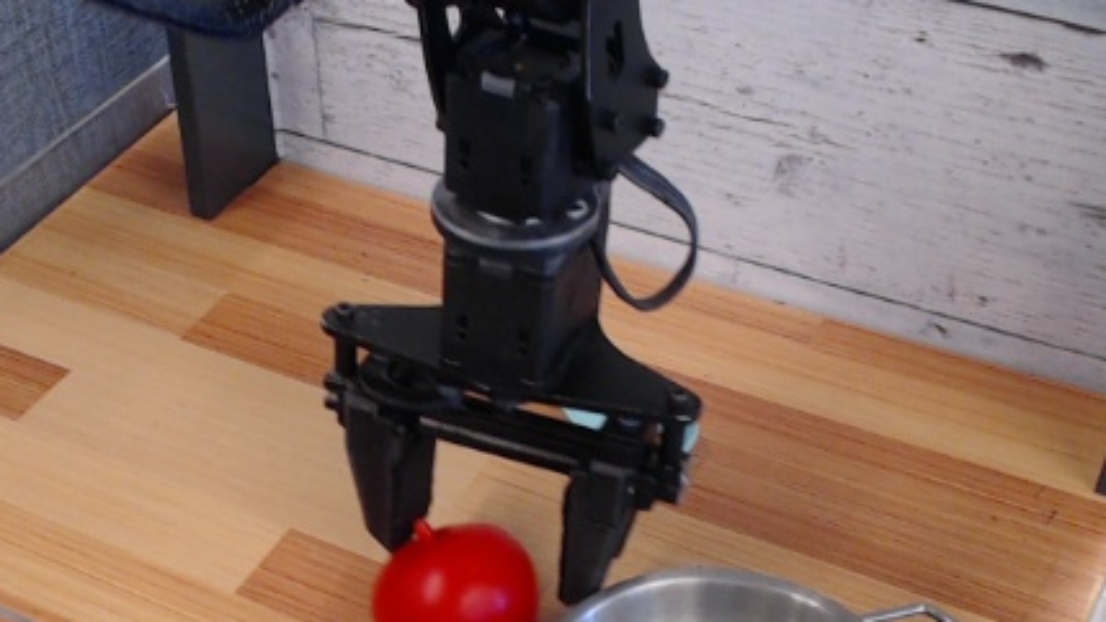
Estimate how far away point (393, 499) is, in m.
0.426
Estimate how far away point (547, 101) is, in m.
0.338
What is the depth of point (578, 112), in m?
0.349
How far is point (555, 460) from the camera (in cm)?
40.7
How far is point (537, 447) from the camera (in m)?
0.407
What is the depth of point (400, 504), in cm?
43.3
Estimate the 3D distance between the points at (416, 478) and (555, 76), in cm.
13.4
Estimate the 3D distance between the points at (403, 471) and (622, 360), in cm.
6.9
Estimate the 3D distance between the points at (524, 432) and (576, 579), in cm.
4.3
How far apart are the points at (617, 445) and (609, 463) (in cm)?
0.7
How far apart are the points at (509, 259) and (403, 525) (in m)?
0.106
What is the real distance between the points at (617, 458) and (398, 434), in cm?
6.1
